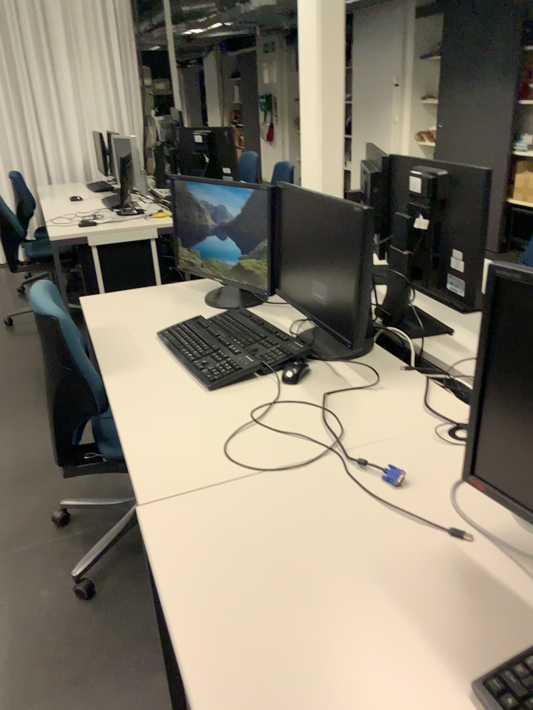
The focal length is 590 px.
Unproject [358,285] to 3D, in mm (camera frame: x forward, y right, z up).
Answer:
(1428, 225, 150)

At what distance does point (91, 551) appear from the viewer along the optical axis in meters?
1.99

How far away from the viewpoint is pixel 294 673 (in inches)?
30.9

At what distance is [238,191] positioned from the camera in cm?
204

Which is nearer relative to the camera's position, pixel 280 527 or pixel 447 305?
pixel 280 527

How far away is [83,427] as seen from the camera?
1893mm

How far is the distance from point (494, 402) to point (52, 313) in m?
1.33

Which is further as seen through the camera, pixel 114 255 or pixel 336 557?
pixel 114 255

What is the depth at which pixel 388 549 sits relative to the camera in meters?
0.99

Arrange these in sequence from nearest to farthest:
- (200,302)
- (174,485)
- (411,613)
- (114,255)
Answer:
(411,613), (174,485), (200,302), (114,255)

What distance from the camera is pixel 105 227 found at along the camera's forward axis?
3.58 meters

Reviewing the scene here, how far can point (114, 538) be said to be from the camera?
204 centimetres

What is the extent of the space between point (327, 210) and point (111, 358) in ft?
2.51

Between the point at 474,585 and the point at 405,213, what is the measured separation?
1.18 m

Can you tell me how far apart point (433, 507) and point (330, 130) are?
2771 millimetres

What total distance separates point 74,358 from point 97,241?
201 cm

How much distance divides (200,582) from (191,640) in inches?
4.2

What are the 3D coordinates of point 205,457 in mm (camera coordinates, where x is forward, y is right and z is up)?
(1252, -127, -235)

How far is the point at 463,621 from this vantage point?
2.78 ft

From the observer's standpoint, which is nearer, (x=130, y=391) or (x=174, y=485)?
(x=174, y=485)

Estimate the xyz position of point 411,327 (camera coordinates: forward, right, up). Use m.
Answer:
(1.85, 0.46, 0.06)

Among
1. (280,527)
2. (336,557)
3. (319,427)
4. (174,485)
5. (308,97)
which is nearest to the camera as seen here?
(336,557)

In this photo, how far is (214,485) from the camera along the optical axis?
1166mm
